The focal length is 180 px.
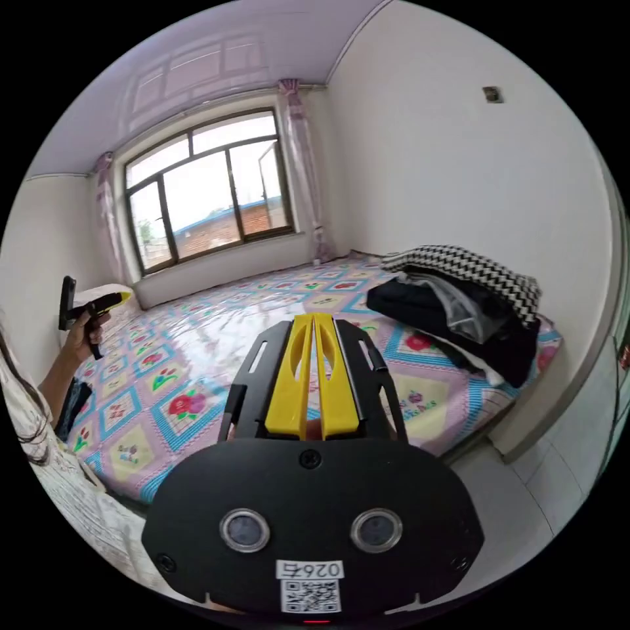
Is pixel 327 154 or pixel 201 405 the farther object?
pixel 327 154

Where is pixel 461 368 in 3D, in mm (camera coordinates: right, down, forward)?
(384, 128, 387)

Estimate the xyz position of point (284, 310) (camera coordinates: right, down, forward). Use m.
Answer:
(-0.169, -0.051, 0.994)

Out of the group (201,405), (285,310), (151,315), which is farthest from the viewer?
(151,315)

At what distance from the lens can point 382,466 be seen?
0.137ft

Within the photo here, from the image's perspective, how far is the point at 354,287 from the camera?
1120 millimetres

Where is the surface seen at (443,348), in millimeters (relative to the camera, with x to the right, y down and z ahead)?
(381, 87, 468)

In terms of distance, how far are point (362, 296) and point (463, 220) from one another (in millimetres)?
744

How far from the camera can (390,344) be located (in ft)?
1.80

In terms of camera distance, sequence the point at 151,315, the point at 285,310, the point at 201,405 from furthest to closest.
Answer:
1. the point at 151,315
2. the point at 285,310
3. the point at 201,405

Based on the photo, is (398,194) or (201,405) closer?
(201,405)

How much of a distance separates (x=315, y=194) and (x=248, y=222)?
87.2 cm

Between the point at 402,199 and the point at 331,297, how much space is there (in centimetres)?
94.6

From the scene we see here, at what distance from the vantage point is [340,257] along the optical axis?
2.12m

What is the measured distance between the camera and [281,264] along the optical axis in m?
2.12

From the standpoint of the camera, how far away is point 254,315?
38.98 inches

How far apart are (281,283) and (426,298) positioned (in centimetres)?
125.5

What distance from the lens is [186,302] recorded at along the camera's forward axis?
168.8cm

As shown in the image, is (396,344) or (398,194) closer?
(396,344)

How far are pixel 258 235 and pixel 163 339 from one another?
1.64 metres

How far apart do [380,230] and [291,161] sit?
1.27m

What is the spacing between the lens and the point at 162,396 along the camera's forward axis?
0.47m

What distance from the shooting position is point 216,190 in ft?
5.64
